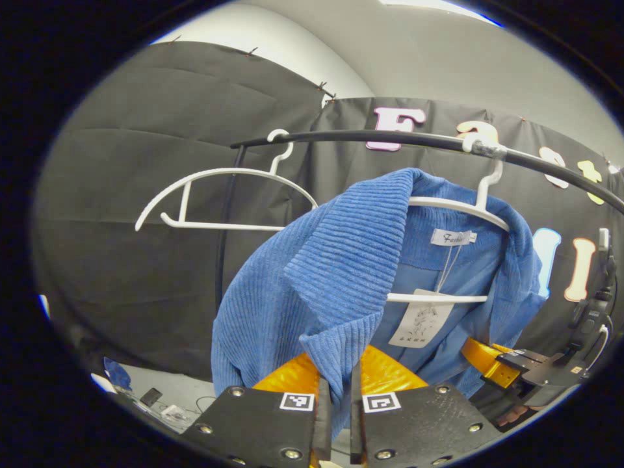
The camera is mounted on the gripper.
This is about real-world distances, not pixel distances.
<question>Find the distance between the spot at (240, 138) and the spot at (259, 179).</question>
<answer>24.5 centimetres.</answer>
<question>Camera-to-spot at (331, 370) range?</question>
<answer>8.7 centimetres.</answer>
<question>What's the distance to the spot at (240, 138) from the camera position?</question>
<answer>81.5 centimetres.</answer>
<question>Who's closer to the camera, the spot at (249, 126) or the spot at (499, 271)?</question>
<answer>The spot at (499, 271).</answer>
